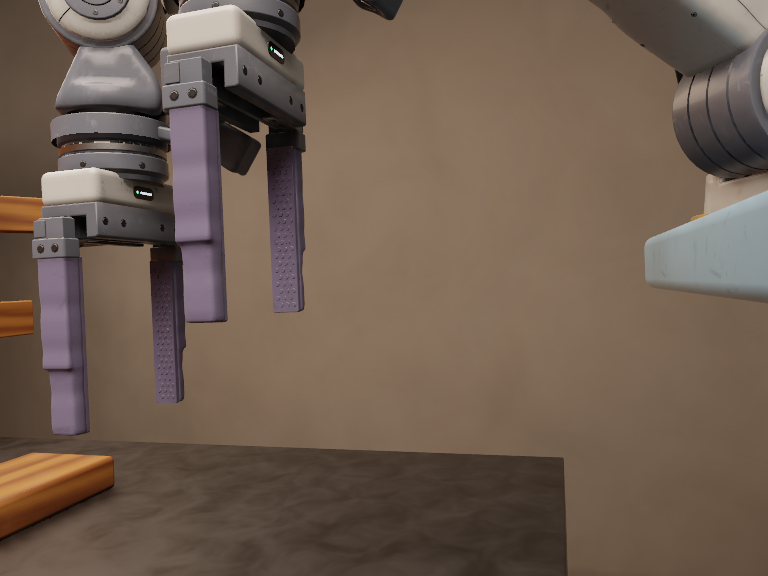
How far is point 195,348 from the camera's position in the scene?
98.36 inches

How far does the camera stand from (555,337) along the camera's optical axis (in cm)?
210.6

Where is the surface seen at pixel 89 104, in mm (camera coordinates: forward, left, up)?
(356, 171, 107)

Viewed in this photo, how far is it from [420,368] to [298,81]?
1.942 meters

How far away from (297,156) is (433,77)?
77.48 inches

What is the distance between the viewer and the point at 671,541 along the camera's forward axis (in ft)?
6.620

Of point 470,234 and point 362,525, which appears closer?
point 362,525

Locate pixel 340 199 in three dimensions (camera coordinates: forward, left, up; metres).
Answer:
(2.312, 0.164, 0.335)

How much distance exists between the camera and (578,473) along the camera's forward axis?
2.094m

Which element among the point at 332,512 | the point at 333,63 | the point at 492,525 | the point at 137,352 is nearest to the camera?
the point at 492,525

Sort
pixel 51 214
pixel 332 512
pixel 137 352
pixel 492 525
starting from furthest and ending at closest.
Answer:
pixel 137 352, pixel 332 512, pixel 492 525, pixel 51 214

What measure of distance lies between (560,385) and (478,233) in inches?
23.57

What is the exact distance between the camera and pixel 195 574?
0.640m

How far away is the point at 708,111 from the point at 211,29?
39.5cm

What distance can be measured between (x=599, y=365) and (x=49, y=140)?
245.2cm

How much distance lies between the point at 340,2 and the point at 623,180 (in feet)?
4.019

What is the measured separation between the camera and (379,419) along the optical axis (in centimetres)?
228.7

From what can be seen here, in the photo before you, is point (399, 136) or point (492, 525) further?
point (399, 136)

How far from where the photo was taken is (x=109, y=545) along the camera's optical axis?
0.723m

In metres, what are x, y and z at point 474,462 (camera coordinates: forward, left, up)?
(0.989, -0.146, -0.282)

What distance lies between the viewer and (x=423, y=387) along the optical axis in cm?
223.8

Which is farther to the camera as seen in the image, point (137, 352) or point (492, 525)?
point (137, 352)

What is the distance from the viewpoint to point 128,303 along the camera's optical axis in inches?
101.70
